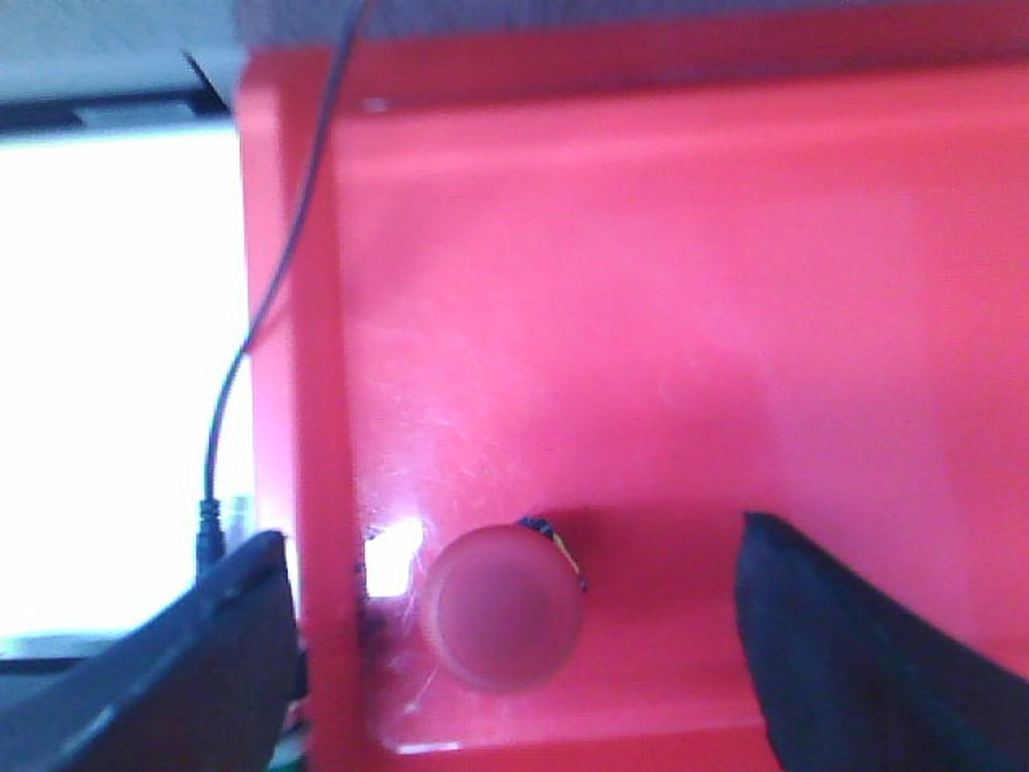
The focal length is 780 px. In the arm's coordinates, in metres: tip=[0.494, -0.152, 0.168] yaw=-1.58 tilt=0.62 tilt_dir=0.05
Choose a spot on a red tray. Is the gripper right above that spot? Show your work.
Red tray: at (677, 320)
Going straight down, the gripper lands at: (534, 582)
Error right in the image ≈ 0.051 m
Error up in the image ≈ 0.085 m
Image right, in the arm's axes = (cos(yaw), sin(yaw)) = (cos(-1.58), sin(-1.58)) = (-0.009, -1.000)
Image up, in the arm's axes = (-sin(yaw), cos(yaw)) = (1.000, -0.009)
Move = error right · image right + error up · image up = 0.051 · (-0.009, -1.000) + 0.085 · (1.000, -0.009) = (0.085, -0.052) m
Target = tip + move = (0.494, -0.152) + (0.085, -0.052) = (0.579, -0.204) m
Distance to move = √(0.085² + (-0.052)²) = 0.100 m
Lined up (within 0.02 m)? 0.100 ≥ 0.02, so no
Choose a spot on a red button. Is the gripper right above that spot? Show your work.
Red button: at (502, 605)
Going straight down, the gripper lands at: (534, 582)
Error right in the image ≈ -0.007 m
Error up in the image ≈ -0.005 m
Image right, in the arm's axes = (cos(yaw), sin(yaw)) = (cos(-1.58), sin(-1.58)) = (-0.009, -1.000)
Image up, in the arm's axes = (-sin(yaw), cos(yaw)) = (1.000, -0.009)
Move = error right · image right + error up · image up = -0.007 · (-0.009, -1.000) + (-0.005) · (1.000, -0.009) = (-0.005, 0.007) m
Target = tip + move = (0.494, -0.152) + (-0.005, 0.007) = (0.489, -0.145) m
Distance to move = √((-0.005)² + 0.007²) = 0.009 m
Lined up (within 0.02 m)? 0.009 < 0.02, so yes
